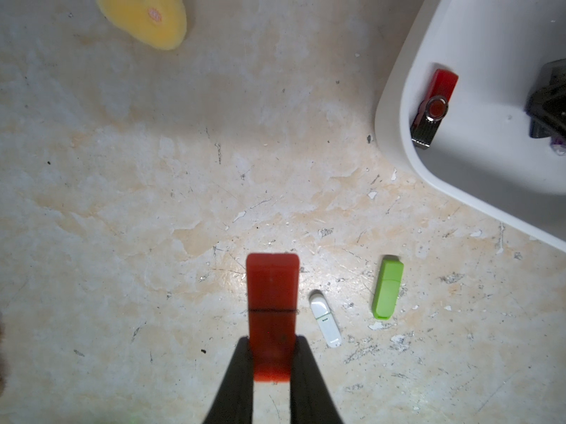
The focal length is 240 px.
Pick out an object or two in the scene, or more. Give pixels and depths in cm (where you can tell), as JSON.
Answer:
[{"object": "bare table", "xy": [130, 183], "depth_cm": 20.7}, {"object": "white storage box", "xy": [393, 109]}, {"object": "red flash drive", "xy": [272, 289], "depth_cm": 7.2}, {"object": "white flash drive", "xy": [325, 319], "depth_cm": 23.6}, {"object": "green flash drive", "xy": [386, 288], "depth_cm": 23.0}]

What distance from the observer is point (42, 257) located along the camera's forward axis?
218 mm

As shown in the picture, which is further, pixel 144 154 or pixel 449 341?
pixel 449 341

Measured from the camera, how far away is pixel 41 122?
19.4 cm

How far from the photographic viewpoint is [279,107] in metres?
0.200

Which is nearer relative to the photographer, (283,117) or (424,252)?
(283,117)

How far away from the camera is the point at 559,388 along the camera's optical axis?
0.275m

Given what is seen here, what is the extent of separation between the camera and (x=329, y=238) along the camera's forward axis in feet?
0.741

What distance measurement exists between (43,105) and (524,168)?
41.8cm

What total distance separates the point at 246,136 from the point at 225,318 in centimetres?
16.7

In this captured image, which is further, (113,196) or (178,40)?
(113,196)

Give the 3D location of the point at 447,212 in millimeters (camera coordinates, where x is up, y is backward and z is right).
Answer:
(0, -225, 154)

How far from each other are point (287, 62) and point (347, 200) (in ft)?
0.397

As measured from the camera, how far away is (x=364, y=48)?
7.61 inches

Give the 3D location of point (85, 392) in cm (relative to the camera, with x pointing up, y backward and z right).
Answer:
(-18.3, -25.2, -21.3)

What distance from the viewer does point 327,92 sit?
19.9 centimetres

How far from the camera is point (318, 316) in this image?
234mm

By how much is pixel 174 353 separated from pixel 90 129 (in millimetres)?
215
